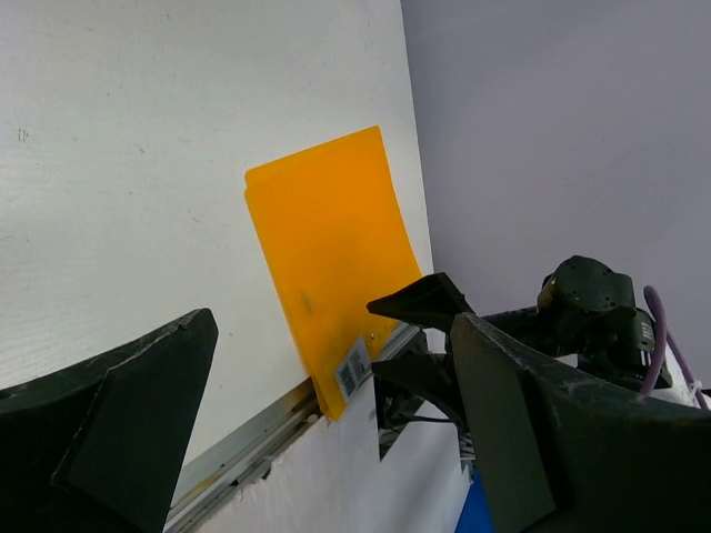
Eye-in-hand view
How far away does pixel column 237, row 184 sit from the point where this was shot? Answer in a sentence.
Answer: Looking through the camera, pixel column 237, row 184 is about 33.9 centimeters away.
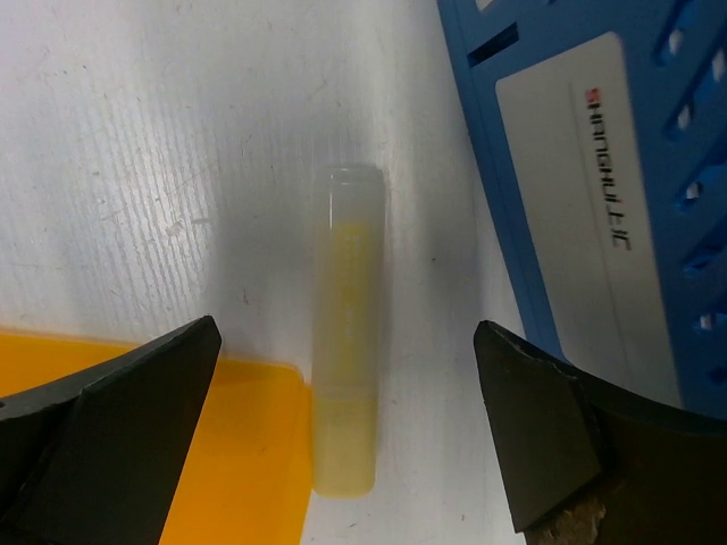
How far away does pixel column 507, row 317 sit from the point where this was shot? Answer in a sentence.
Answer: Looking through the camera, pixel column 507, row 317 is about 16.8 centimeters away.
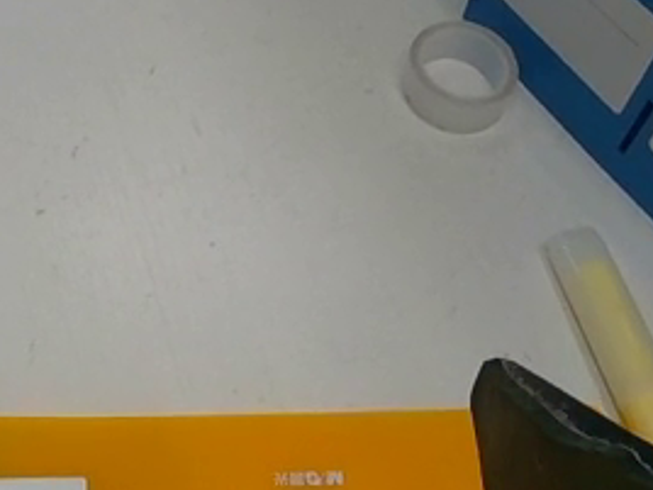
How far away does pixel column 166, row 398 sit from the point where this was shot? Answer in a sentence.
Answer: Looking through the camera, pixel column 166, row 398 is about 35.0 centimeters away.
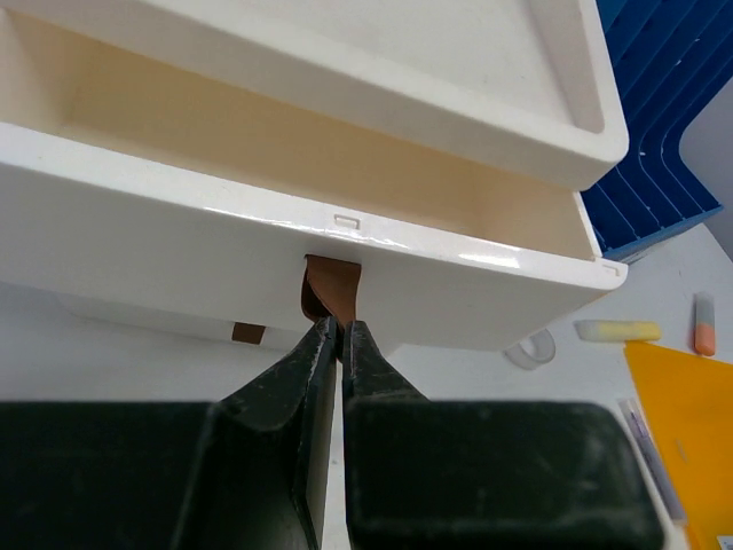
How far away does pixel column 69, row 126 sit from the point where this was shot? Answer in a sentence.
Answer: Looking through the camera, pixel column 69, row 126 is about 20.6 centimeters away.
